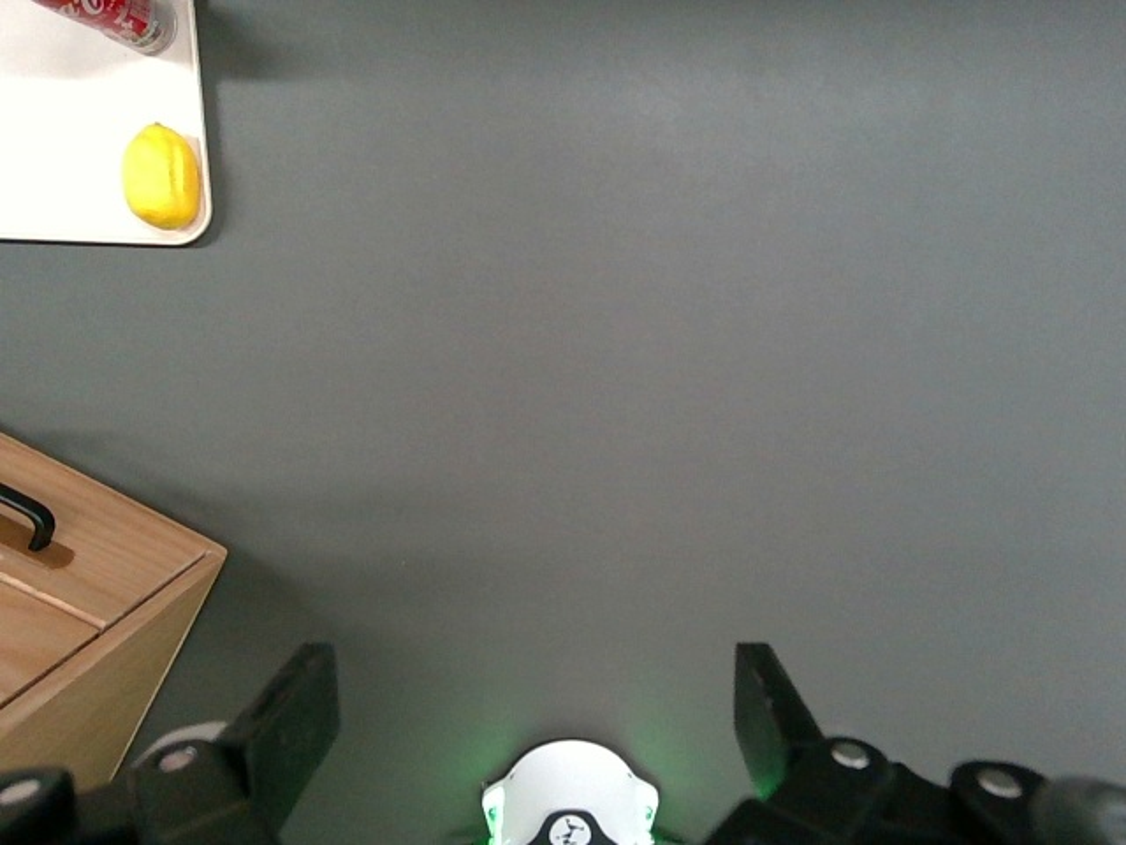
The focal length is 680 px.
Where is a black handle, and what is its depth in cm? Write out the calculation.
Pixel: (44, 521)
Endpoints: (12, 486), (50, 545)
Span in pixels = √((50 − 12)² + (545 − 486)²) = 70 px
True span ≈ 5.6 cm
Distance = focal length × true span / span in pixels = 680 × 5.6 / 70 = 54.4 cm
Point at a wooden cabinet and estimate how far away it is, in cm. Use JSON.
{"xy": [90, 617], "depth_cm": 50.3}
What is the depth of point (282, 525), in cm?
66.0
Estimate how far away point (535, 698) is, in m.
0.713
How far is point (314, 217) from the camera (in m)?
0.597
